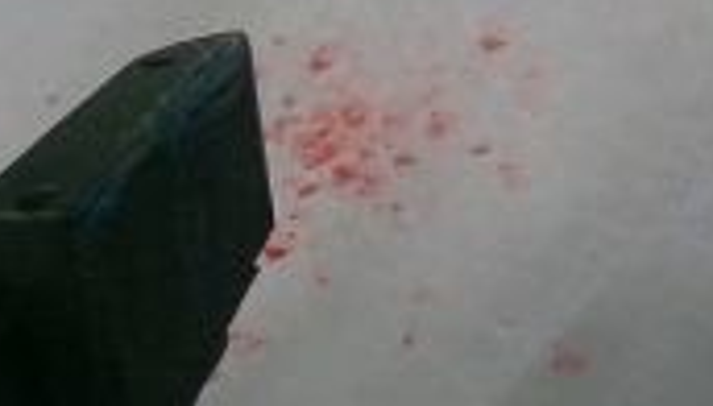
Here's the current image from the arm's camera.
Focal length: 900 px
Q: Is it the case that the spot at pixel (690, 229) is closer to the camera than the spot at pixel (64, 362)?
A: no
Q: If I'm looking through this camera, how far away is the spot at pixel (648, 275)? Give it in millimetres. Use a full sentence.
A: Relative to the camera, the spot at pixel (648, 275) sits at a depth of 127 mm.
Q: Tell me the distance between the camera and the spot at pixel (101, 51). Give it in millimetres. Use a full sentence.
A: The spot at pixel (101, 51) has a depth from the camera of 189 mm.
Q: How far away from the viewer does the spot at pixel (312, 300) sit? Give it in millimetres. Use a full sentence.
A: Relative to the camera, the spot at pixel (312, 300) sits at a depth of 147 mm.
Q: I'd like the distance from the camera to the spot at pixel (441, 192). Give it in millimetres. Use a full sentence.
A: From the lens, the spot at pixel (441, 192) is about 147 mm away.
